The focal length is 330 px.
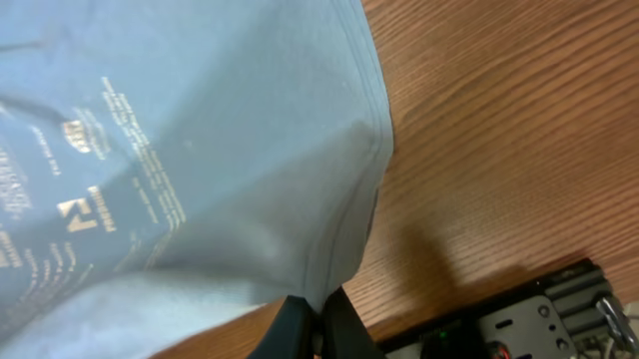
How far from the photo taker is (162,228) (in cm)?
36.2

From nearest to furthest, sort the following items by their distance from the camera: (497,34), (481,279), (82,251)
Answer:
(497,34)
(481,279)
(82,251)

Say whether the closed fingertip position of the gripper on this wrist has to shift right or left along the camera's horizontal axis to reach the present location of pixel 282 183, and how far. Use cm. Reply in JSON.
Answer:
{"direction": "left", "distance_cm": 3.5}

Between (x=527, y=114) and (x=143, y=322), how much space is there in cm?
46.6

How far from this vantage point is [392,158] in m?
0.310

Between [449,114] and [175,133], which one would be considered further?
[175,133]

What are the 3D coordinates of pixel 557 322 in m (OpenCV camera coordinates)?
(0.221, 0.132, 0.293)

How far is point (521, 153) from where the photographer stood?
11.43 inches

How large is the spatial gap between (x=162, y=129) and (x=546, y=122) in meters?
0.368

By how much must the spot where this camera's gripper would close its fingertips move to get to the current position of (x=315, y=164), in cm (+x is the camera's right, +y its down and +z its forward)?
(-0.1, -4.9, 22.2)

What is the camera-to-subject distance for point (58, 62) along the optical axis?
1.114 feet

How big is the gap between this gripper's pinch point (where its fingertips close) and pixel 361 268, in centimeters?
25.6

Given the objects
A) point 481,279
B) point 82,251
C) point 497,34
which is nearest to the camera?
point 497,34

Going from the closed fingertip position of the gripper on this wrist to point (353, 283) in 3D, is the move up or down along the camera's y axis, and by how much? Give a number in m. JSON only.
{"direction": "down", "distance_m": 0.078}

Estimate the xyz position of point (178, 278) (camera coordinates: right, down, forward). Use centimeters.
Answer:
(-15.7, 11.4, 36.5)

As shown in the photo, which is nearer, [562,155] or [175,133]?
[562,155]

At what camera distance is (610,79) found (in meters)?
0.267

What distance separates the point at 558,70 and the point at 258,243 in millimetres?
320

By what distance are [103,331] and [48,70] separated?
308mm

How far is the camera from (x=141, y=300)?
37.8cm

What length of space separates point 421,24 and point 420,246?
0.683 feet

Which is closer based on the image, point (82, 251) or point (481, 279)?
point (481, 279)

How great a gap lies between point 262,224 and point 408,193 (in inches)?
5.98

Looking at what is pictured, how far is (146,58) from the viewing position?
32.5 centimetres

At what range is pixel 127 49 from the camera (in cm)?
32.6

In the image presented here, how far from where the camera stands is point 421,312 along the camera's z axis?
1.052 feet

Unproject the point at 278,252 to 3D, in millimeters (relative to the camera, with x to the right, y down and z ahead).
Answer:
(-40, 78, 340)
